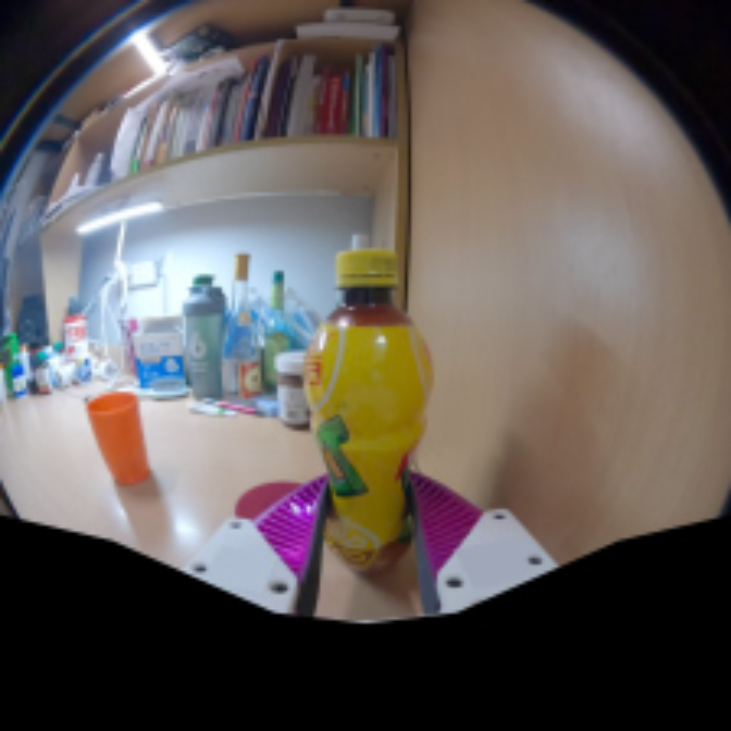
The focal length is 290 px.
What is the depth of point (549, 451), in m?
0.120
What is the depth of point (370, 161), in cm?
42.0
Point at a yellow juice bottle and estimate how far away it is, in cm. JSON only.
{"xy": [367, 367], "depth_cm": 10.0}
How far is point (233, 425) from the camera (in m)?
0.412
